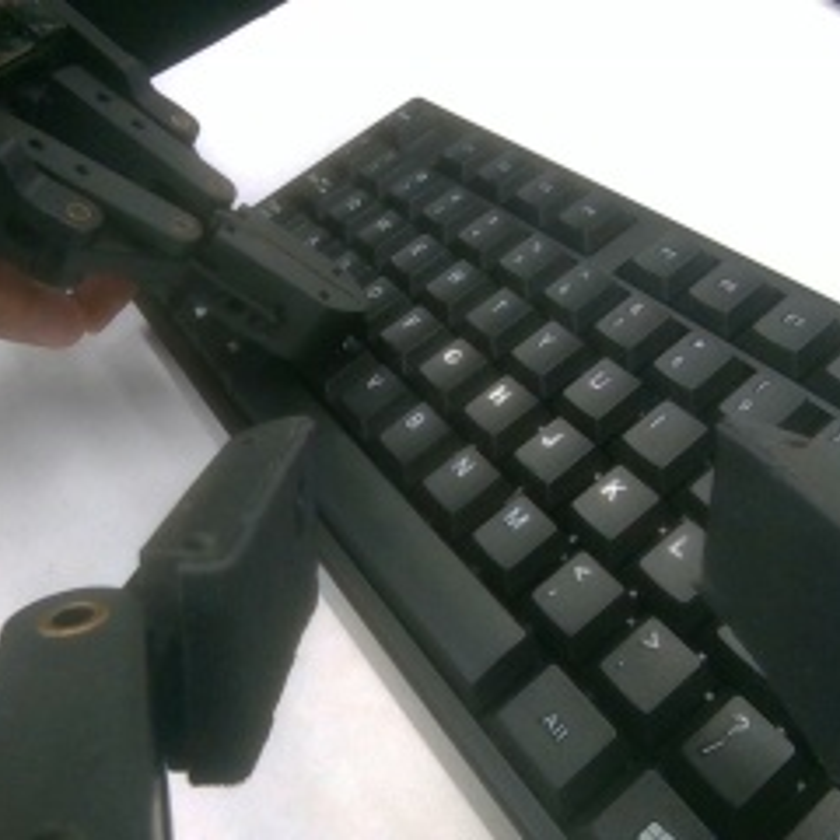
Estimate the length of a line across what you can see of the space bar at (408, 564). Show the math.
Actual span ≈ 1.7 cm
Endpoints: (378, 590), (440, 539)
Span in the image = √((440 − 378)² + (590 − 539)²) = 80 px
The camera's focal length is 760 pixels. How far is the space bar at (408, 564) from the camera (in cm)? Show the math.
Depth = focal length × actual span ÷ span in the image = 760 × 1.7 ÷ 80 = 16.1 cm
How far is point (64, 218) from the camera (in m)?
0.158
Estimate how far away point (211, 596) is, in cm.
6.7
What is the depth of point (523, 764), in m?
0.132
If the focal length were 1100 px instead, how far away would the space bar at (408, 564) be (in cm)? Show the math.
Depth = focal length × actual span ÷ span in the image = 1100 × 1.7 ÷ 80 = 23.4 cm
